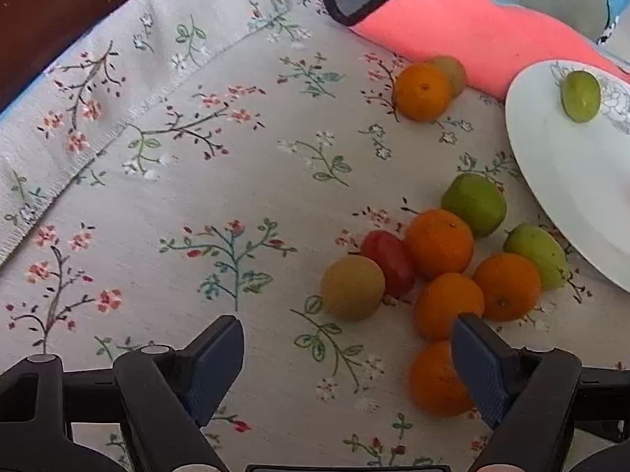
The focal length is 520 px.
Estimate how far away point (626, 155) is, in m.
0.335
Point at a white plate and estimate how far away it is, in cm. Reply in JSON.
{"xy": [584, 172], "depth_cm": 30.9}
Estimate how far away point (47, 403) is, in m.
0.071
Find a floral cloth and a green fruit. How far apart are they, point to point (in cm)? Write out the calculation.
Floral cloth: pixel (218, 141), depth ≈ 26.0 cm
Green fruit: pixel (471, 197), depth ≈ 24.7 cm
Difference in the image plane ≈ 12.9 cm
Depth difference = 26.0 − 24.7 = 1.3 cm
Distance = √(difference in the image plane² + depth difference²) = √(12.9² + 1.3²) = 13.0 cm
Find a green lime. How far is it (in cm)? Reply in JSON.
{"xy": [580, 90], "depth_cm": 32.8}
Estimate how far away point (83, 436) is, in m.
0.157
